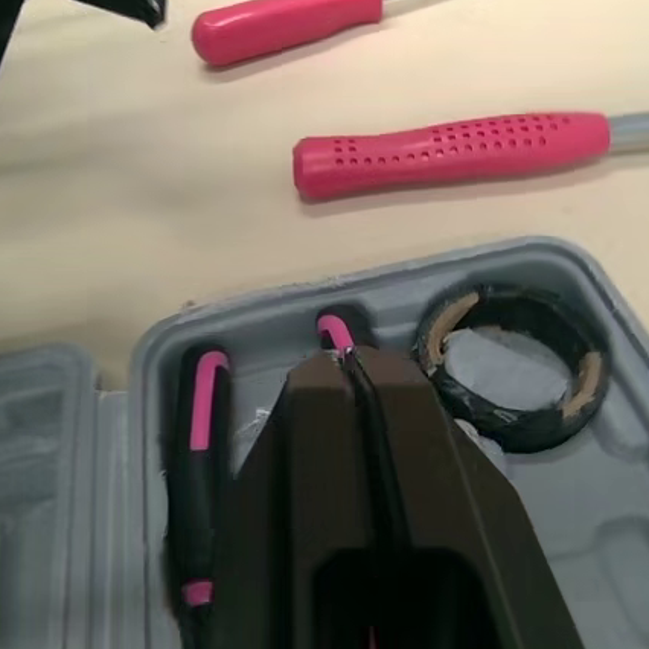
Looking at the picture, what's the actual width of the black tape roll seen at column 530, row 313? 0.046 m.
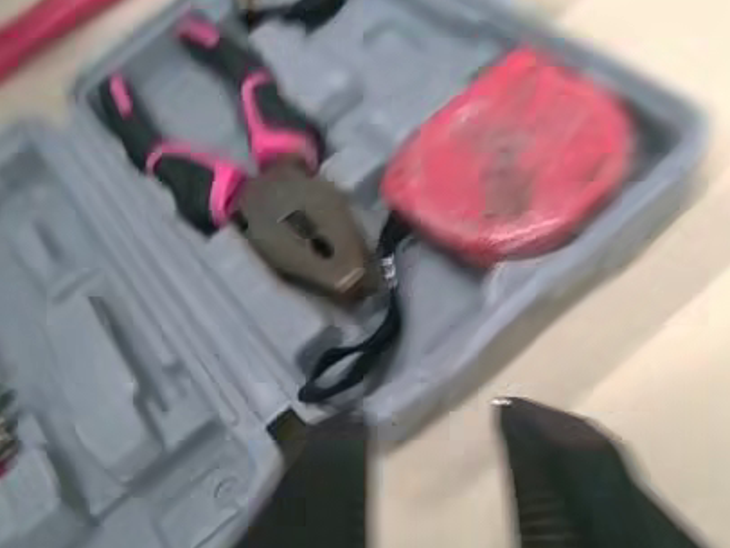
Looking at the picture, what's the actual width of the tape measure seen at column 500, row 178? 0.063 m.
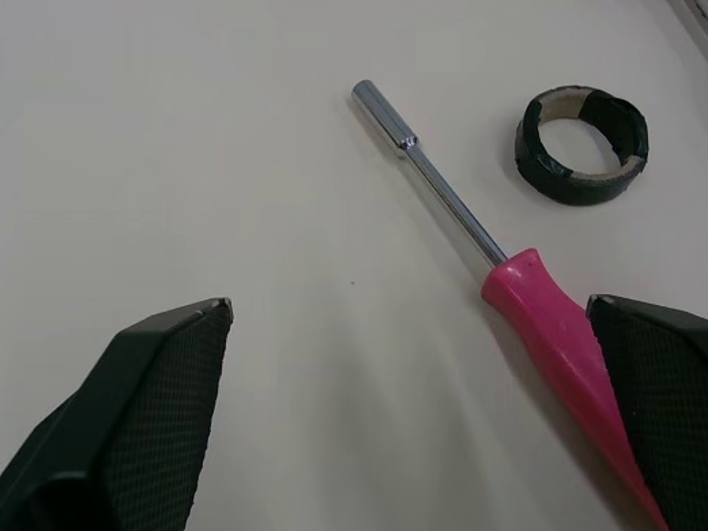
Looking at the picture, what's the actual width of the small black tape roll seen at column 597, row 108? 0.043 m.
